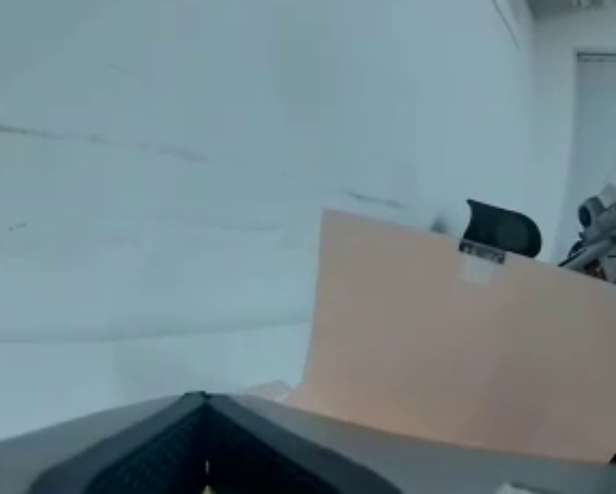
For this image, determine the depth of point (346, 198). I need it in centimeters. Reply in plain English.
Depth: 79.9 centimeters.
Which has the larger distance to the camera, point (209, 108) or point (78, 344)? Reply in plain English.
The more distant is point (209, 108).
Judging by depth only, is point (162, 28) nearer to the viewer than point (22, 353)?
nope
